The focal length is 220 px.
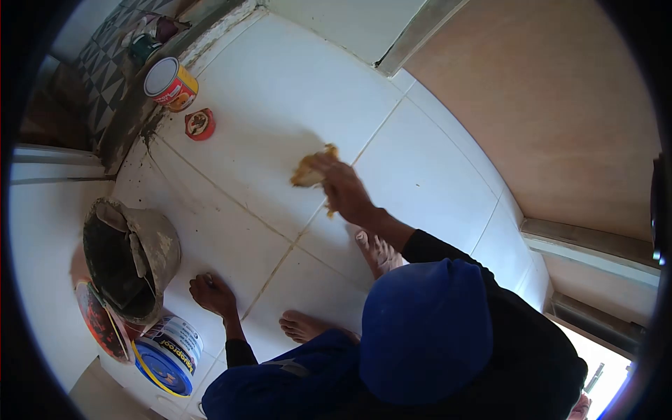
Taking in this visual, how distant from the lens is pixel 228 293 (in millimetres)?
452

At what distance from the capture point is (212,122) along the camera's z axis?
41.4cm

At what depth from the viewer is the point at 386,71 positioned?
0.491 meters

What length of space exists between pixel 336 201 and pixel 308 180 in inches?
2.76

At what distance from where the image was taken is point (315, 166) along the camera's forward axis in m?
0.424

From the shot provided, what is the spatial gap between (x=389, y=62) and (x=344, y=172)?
325 millimetres

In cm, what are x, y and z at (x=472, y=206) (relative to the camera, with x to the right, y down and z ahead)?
(42.7, -0.4, 60.1)

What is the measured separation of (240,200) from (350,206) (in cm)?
26.5

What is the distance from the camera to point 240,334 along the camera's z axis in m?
0.425

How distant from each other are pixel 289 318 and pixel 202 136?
0.507 meters

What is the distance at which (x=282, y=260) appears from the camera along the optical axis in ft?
1.684

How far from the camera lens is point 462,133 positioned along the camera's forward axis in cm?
57.8

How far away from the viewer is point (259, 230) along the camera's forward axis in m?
0.493

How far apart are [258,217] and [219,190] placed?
0.122 meters

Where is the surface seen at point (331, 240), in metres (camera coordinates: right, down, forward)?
(-0.021, 0.079, 0.518)

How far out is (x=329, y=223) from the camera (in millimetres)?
513

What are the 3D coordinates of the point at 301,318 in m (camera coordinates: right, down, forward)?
(-0.102, 0.292, 0.509)
